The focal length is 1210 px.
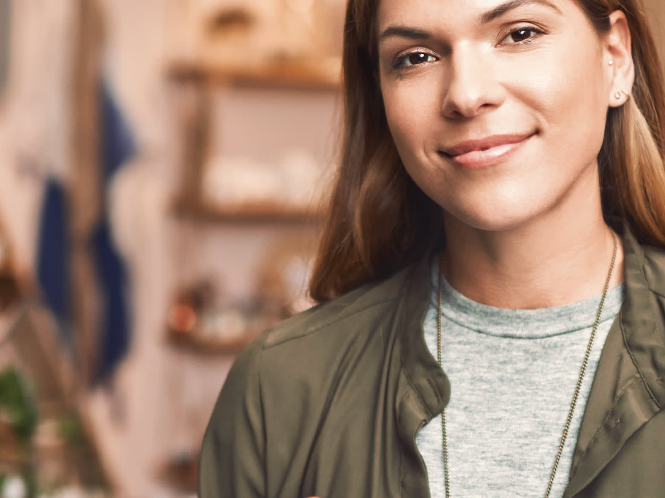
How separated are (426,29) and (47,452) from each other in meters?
1.33

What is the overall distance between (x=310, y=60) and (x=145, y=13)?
0.71 metres

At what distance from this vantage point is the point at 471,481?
114cm

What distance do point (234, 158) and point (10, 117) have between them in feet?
3.33

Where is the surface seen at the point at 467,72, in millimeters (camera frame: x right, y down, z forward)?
(116, -153, 1058)

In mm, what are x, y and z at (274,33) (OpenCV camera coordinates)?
(-253, -923, 5170)

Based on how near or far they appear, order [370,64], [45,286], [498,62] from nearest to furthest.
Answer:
[498,62]
[370,64]
[45,286]

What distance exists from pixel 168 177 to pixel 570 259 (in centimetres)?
389

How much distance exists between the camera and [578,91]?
1.10 meters

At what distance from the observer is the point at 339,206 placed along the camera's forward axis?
4.33 feet

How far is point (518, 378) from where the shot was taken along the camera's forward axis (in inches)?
46.1

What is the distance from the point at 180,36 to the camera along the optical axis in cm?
496

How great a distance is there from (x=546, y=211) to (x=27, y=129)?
3692 mm

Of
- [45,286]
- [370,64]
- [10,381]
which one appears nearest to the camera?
[370,64]

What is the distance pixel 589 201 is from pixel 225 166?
3.74 meters

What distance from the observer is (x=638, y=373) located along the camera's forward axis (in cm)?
112

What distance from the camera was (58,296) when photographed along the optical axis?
4.53 metres

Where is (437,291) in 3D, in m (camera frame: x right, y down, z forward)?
(0.11, 0.04, 1.26)

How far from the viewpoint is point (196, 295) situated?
16.0ft

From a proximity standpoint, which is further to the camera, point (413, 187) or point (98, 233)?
point (98, 233)

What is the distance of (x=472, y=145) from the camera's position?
1074mm

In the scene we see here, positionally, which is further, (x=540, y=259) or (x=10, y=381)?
(x=10, y=381)

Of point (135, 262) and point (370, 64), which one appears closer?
point (370, 64)
